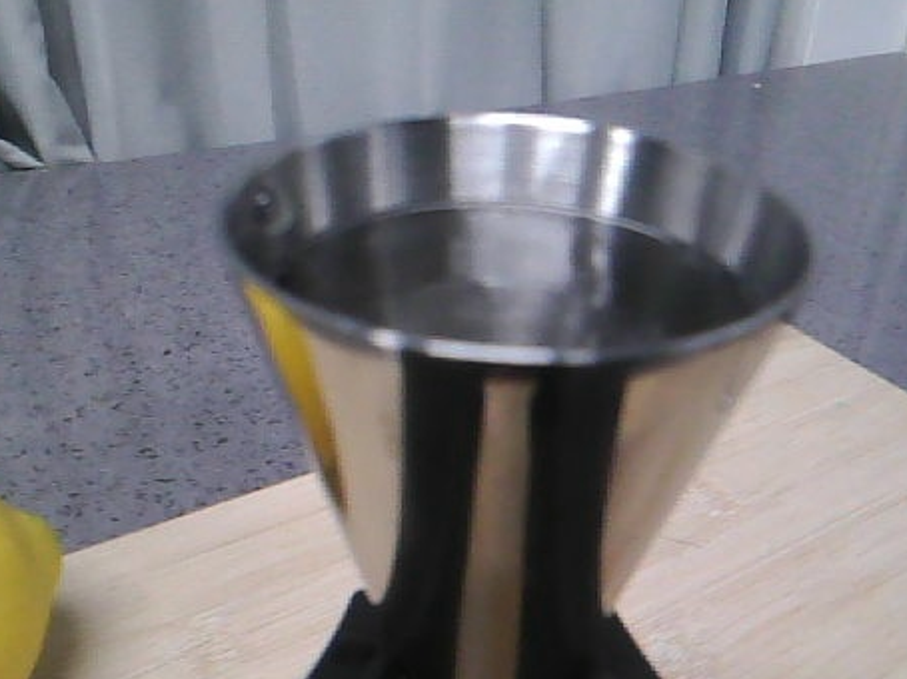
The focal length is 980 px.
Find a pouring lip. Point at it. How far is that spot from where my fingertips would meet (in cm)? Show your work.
Where the fingertips would meet: at (481, 664), depth ~ 11.6 cm
Pouring lip: at (258, 224), depth ~ 8.5 cm
Ahead = object depth - fingertip depth = 8.5 - 11.6 = -3.1 cm
Right of the fingertips ~ -1.9 cm
Down from the fingertips ~ -4.7 cm
Straight-line distance = sqrt(ahead**2 + right**2 + down**2) = sqrt((-3.1)**2 + (-1.9)**2 + (-4.7)**2) = 5.9 cm
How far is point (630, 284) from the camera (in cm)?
9.5
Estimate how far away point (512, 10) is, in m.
0.621
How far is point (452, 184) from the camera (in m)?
0.100
